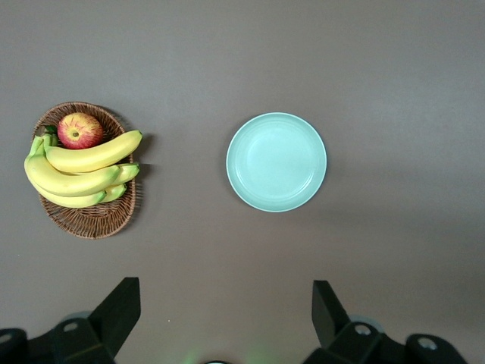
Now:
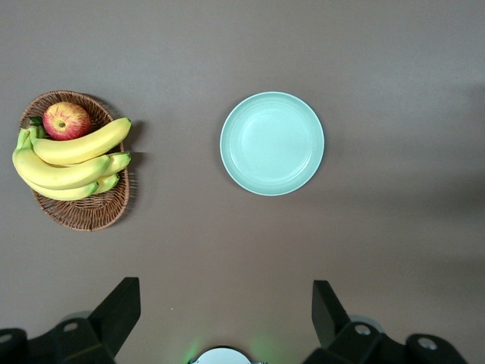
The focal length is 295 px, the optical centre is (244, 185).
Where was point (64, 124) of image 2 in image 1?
[77, 134]
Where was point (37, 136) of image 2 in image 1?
[50, 144]
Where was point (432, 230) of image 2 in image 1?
[428, 252]
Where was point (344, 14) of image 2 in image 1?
[349, 43]
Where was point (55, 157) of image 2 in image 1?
[67, 165]
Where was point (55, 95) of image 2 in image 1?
[71, 106]
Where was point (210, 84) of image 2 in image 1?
[219, 102]
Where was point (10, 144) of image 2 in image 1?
[22, 150]
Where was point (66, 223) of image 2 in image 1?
[70, 230]
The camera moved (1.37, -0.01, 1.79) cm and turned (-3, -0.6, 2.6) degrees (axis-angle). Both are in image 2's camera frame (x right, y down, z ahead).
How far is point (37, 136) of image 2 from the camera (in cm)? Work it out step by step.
In image 1: (50, 144)
Lens distortion: small
With the camera's turn undone = (50, 144) rotated by (3, 0.6, -2.6) degrees = (51, 137)
Shift in x = 51 - 37 = 14 px
Pixels from centre = 51 - 244 = -193 px
Depth = (focal length × move right - pixels from centre × move ahead) / shift = (295 × 1.37 - (-193) × 1.79) / 14 = (404.15 - (-345.47)) / 14 = 749.62 / 14 = 53.5 cm
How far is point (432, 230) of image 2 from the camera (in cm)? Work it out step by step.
In image 1: (428, 252)
Lens distortion: small
With the camera's turn undone = (428, 252) rotated by (3, 0.6, -2.6) degrees = (433, 228)
Shift in y = 228 - 230 = -2 px, too small to triangulate
Estimated depth ≈ 62.1 cm
